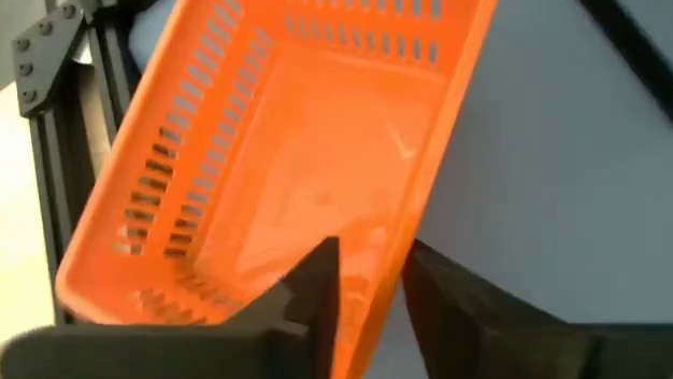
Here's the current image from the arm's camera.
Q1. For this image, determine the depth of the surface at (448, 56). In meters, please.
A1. 0.134m

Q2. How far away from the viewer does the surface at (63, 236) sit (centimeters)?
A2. 19.1cm

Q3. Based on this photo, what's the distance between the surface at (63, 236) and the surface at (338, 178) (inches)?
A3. 6.3in

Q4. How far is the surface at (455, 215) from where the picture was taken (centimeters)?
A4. 14.5cm

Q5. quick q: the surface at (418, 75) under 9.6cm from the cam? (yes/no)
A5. no

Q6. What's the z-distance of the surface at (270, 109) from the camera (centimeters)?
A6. 16.0cm

